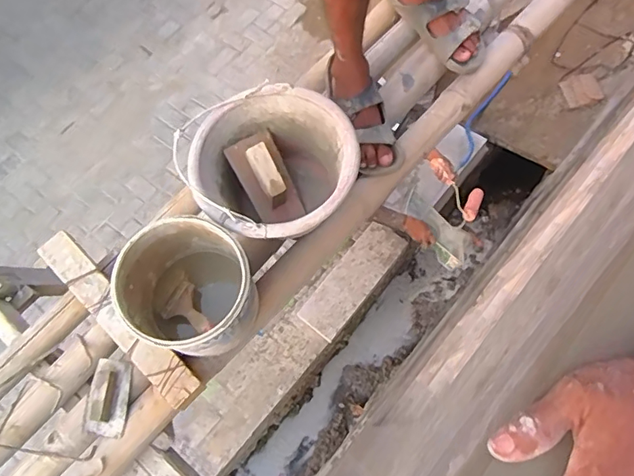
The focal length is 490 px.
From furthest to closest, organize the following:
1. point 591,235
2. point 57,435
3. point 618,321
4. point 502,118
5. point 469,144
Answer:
point 502,118 > point 469,144 > point 57,435 > point 591,235 > point 618,321

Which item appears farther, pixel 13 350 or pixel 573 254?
pixel 13 350

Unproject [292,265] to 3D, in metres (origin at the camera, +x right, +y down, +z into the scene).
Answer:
(-0.043, 0.048, 0.853)

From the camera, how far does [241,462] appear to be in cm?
217.7

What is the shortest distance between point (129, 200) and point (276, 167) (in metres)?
1.86

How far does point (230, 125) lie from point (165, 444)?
0.54m

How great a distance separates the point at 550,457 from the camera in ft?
0.94

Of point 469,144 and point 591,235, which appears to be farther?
point 469,144

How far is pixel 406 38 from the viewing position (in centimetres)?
100.2

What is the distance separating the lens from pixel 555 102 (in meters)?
2.40

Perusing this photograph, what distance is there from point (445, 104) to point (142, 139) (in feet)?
6.51

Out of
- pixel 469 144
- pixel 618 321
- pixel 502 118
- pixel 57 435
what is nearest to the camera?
pixel 618 321

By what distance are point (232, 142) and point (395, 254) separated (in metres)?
1.46

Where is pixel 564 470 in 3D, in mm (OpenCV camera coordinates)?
(138, 130, 282)

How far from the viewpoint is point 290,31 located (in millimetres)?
2732

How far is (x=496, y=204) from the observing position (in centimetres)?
262.3

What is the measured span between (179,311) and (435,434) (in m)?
0.41

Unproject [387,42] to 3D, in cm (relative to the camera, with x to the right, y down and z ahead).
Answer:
(14.1, -39.2, 99.8)

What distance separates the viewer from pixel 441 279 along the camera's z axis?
2520mm

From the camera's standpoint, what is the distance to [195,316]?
0.73 metres

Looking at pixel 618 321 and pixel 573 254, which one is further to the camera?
pixel 573 254

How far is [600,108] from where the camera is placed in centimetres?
232.8

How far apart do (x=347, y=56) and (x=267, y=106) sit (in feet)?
0.56
